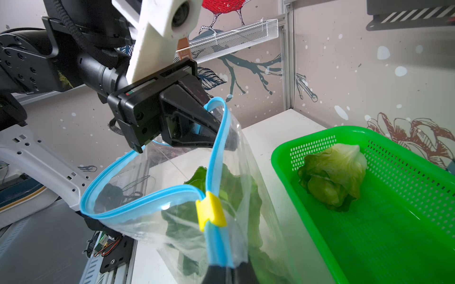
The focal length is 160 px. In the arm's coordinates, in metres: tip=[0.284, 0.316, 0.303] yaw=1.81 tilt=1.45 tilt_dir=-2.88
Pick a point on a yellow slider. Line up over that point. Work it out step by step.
Yellow slider: at (211, 214)
Going straight down, the gripper lands at: (229, 231)
Gap right in the picture ≈ -0.003 m
Gap up in the picture ≈ -0.008 m (as if seen from straight overhead; perspective puts the point's pixel above the landing spot)
Picture right, in the arm's axes = (cos(yaw), sin(yaw)) = (cos(1.81), sin(1.81)) = (-0.237, 0.972)
Picture up, in the arm's axes = (-sin(yaw), cos(yaw)) = (-0.972, -0.237)
Move = gap right * picture right + gap up * picture up = -0.003 * (-0.237, 0.972) + (-0.008) * (-0.972, -0.237) = (0.008, -0.001) m
Target = tip + move = (0.284, 0.316) + (0.008, -0.001) = (0.292, 0.315) m
Length of the move = sqrt(0.008^2 + (-0.001)^2) = 0.008 m
Lined up to begin with (within 0.02 m)? 0.008 < 0.02, so yes
